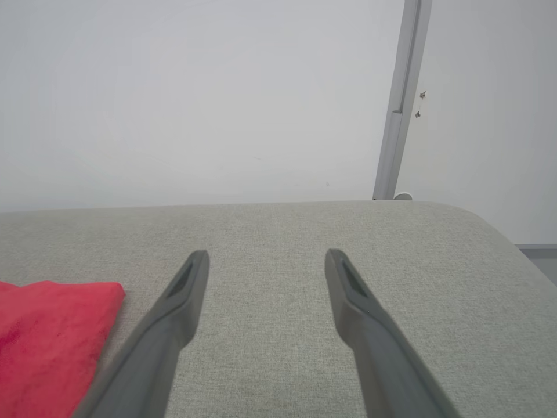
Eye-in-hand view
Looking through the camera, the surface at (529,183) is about 727 mm away.
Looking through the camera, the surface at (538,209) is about 762 mm away.
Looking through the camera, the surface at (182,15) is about 478 mm away.
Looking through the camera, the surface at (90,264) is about 330 mm away.
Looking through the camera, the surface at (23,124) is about 544 mm away.
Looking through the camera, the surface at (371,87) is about 561 mm away.
